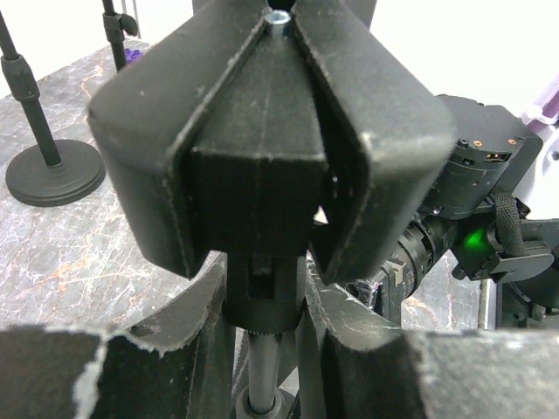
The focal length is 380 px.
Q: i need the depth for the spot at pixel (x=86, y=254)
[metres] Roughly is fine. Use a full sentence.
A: The spot at pixel (x=86, y=254) sits 0.39 m from the camera.
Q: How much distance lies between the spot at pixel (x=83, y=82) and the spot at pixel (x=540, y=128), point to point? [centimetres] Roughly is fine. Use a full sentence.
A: The distance of the spot at pixel (x=83, y=82) from the spot at pixel (x=540, y=128) is about 63 cm.
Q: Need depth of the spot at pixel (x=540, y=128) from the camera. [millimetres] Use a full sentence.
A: The spot at pixel (x=540, y=128) has a depth from the camera of 225 mm.
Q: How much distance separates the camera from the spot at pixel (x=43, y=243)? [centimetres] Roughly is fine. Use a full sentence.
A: The distance between the lens and the spot at pixel (x=43, y=243) is 39 cm.
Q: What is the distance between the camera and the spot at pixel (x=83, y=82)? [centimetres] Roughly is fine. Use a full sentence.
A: Seen from the camera, the spot at pixel (x=83, y=82) lies at a depth of 61 cm.
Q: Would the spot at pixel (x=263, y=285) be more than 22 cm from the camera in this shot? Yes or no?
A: No
